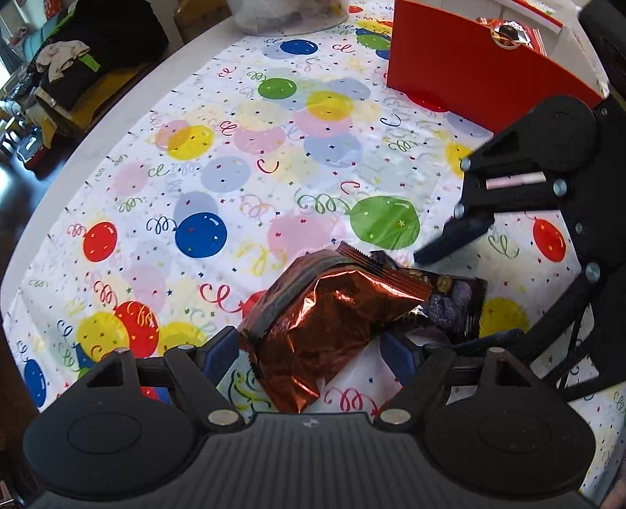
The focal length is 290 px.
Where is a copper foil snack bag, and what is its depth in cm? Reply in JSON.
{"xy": [333, 320], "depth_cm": 13.2}
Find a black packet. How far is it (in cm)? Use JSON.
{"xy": [454, 301], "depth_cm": 15.7}
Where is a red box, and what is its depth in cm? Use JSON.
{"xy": [469, 86], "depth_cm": 21.2}
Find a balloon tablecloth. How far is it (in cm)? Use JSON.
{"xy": [234, 176], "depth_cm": 23.4}
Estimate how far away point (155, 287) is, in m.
0.203
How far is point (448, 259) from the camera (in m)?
0.194
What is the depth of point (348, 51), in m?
0.298
